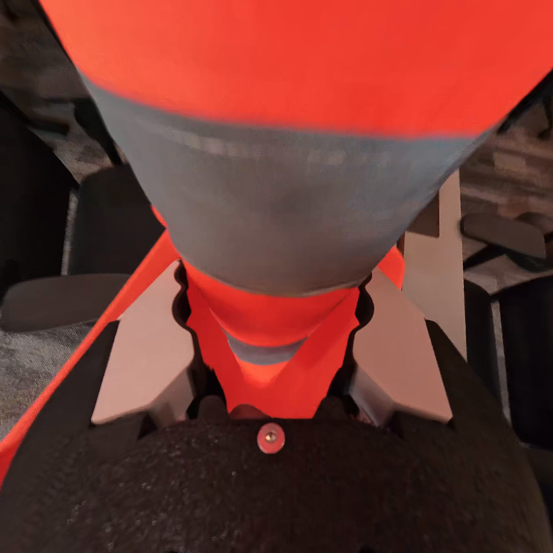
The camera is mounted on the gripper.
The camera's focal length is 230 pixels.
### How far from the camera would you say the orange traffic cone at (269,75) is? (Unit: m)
About 0.038 m.

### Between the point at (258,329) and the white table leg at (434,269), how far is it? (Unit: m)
About 0.628 m.

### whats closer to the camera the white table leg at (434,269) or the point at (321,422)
The point at (321,422).

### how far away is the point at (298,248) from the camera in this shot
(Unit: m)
About 0.068 m.

